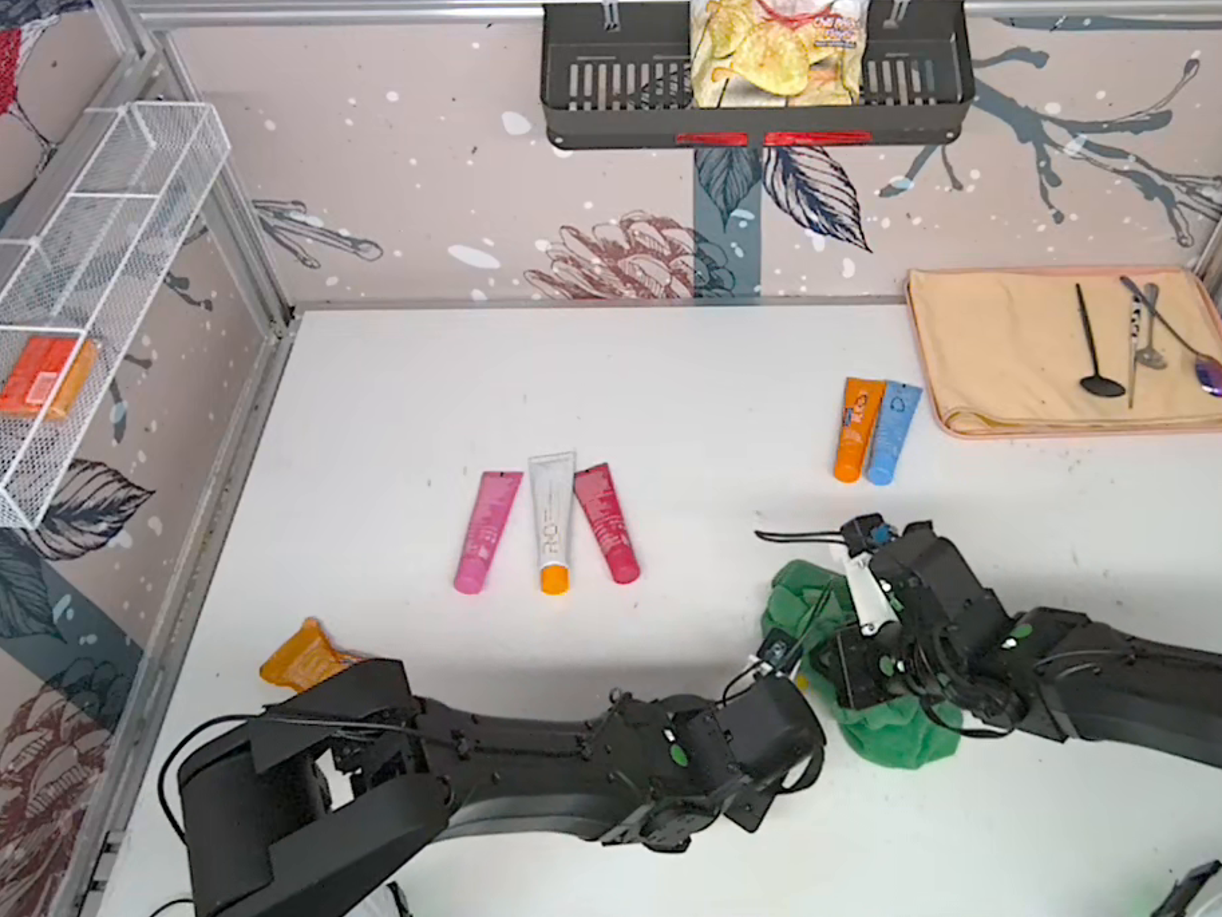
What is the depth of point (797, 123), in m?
0.929
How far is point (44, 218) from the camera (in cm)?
80.1
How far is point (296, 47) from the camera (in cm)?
101.5
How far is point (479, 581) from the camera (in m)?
0.975
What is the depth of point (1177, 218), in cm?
122.4
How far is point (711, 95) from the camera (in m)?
0.894
